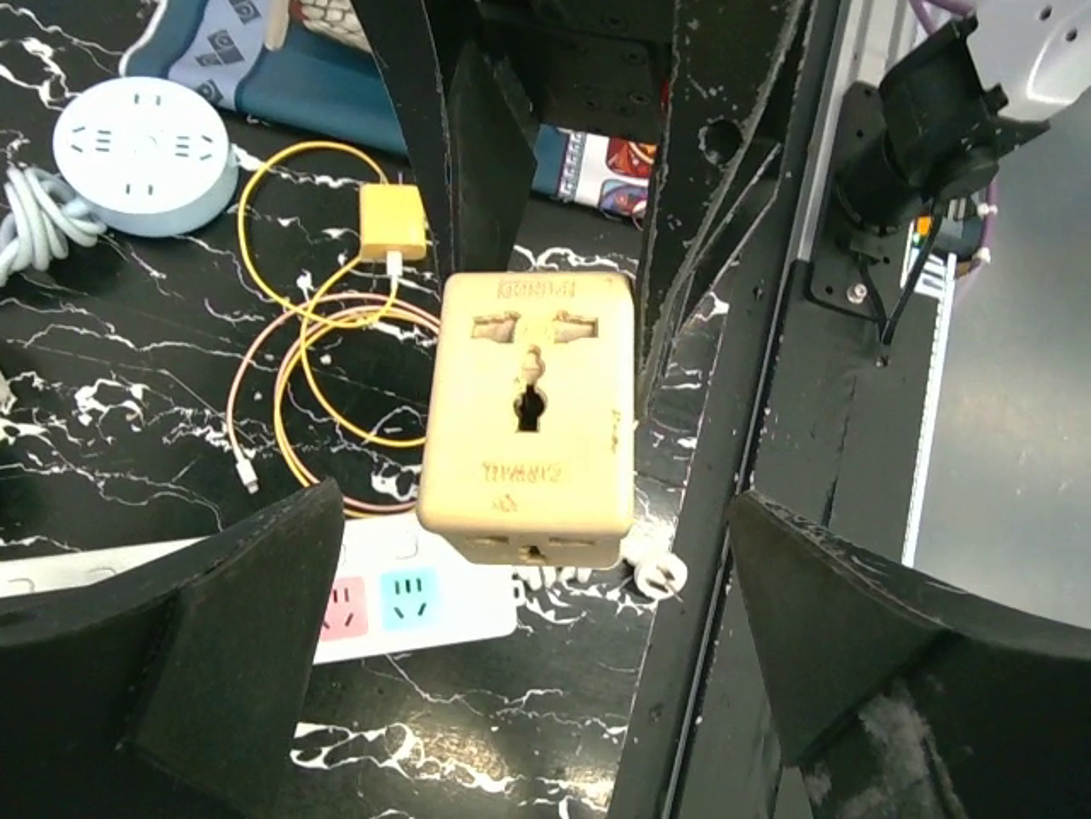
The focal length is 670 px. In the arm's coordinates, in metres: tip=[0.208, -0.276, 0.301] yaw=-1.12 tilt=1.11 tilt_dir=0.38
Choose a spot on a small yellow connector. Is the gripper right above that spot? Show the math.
Small yellow connector: at (394, 222)
Spot straight below the gripper: (539, 501)
Offset right in the image ≈ -0.067 m
Offset up in the image ≈ 0.209 m
Image right, in the arm's axes = (cos(yaw), sin(yaw)) = (cos(-1.12), sin(-1.12)) = (0.436, -0.900)
Image up, in the arm's axes = (-sin(yaw), cos(yaw)) = (0.900, 0.436)
Move = offset right × image right + offset up × image up = -0.067 × (0.436, -0.900) + 0.209 × (0.900, 0.436) = (0.159, 0.151) m
Target = tip + move = (0.208, -0.276) + (0.159, 0.151) = (0.367, -0.125) m
Distance to move = √(0.159² + 0.151²) = 0.219 m
Lined up (within 0.02 m)? 0.219 ≥ 0.02, so no
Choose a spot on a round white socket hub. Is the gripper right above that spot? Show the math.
Round white socket hub: at (145, 145)
Spot straight below the gripper: (539, 501)
Offset right in the image ≈ -0.225 m
Offset up in the image ≈ 0.248 m
Image right, in the arm's axes = (cos(yaw), sin(yaw)) = (cos(-1.12), sin(-1.12)) = (0.436, -0.900)
Image up, in the arm's axes = (-sin(yaw), cos(yaw)) = (0.900, 0.436)
Move = offset right × image right + offset up × image up = -0.225 × (0.436, -0.900) + 0.248 × (0.900, 0.436) = (0.125, 0.311) m
Target = tip + move = (0.208, -0.276) + (0.125, 0.311) = (0.333, 0.035) m
Distance to move = √(0.125² + 0.311²) = 0.335 m
Lined up (within 0.02 m)? 0.335 ≥ 0.02, so no
